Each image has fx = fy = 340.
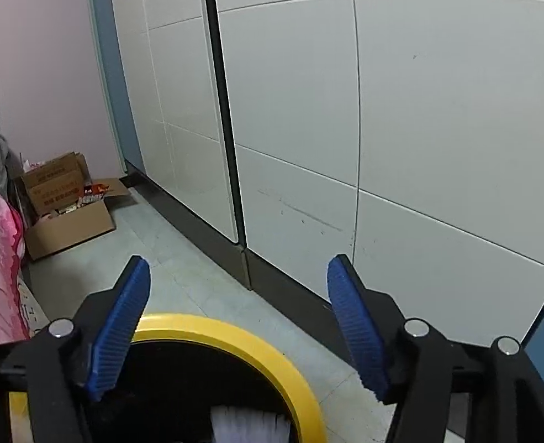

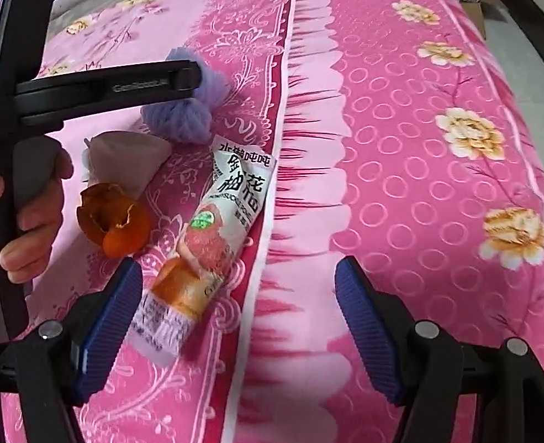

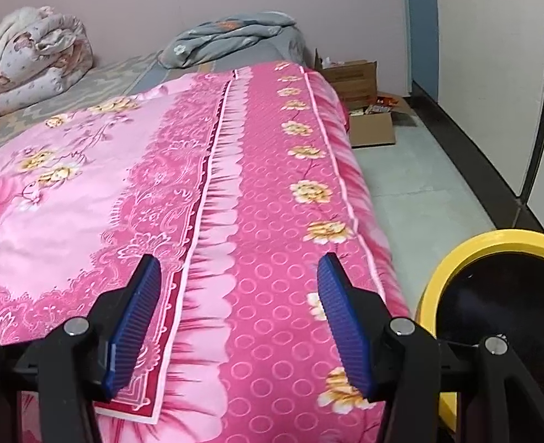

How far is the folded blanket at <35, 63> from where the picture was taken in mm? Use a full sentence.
From the viewpoint of this photo, the folded blanket at <35, 63> is 1152 mm away.

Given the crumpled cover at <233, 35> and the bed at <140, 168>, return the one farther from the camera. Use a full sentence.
Of the crumpled cover at <233, 35> and the bed at <140, 168>, the one with the larger depth is the crumpled cover.

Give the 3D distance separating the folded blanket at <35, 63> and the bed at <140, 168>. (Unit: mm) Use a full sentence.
The folded blanket at <35, 63> and the bed at <140, 168> are 1254 mm apart.

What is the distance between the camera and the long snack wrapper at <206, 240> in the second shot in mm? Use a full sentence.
The long snack wrapper at <206, 240> in the second shot lies at roughly 160 mm from the camera.

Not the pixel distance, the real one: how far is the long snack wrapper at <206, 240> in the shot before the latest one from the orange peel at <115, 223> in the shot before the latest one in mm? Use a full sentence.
The estimated distance from the orange peel at <115, 223> in the shot before the latest one to the long snack wrapper at <206, 240> in the shot before the latest one is 72 mm.

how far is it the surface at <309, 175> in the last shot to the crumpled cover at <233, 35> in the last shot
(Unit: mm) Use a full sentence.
The distance from the surface at <309, 175> in the last shot to the crumpled cover at <233, 35> in the last shot is 1049 mm.

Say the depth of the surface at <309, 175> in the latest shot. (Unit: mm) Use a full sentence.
The camera is separated from the surface at <309, 175> in the latest shot by 444 mm.

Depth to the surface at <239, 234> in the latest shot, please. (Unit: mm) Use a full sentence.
The surface at <239, 234> in the latest shot appears at a camera distance of 365 mm.

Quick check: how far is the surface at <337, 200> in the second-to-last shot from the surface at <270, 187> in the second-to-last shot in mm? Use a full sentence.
The actual distance between the surface at <337, 200> in the second-to-last shot and the surface at <270, 187> in the second-to-last shot is close to 41 mm.

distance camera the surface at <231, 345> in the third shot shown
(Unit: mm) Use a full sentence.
The surface at <231, 345> in the third shot shown sits 255 mm from the camera.

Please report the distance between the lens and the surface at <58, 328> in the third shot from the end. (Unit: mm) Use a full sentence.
The z-distance from the camera to the surface at <58, 328> in the third shot from the end is 72 mm.

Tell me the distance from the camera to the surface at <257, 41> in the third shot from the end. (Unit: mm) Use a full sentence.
Measured from the camera, the surface at <257, 41> in the third shot from the end is 579 mm away.

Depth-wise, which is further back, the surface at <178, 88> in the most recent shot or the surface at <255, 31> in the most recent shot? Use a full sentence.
Of the surface at <178, 88> in the most recent shot and the surface at <255, 31> in the most recent shot, the more distant from the viewpoint is the surface at <255, 31> in the most recent shot.

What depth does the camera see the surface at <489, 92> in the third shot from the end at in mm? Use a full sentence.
Measured from the camera, the surface at <489, 92> in the third shot from the end is 321 mm away.

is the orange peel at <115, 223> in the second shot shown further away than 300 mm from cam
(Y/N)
N

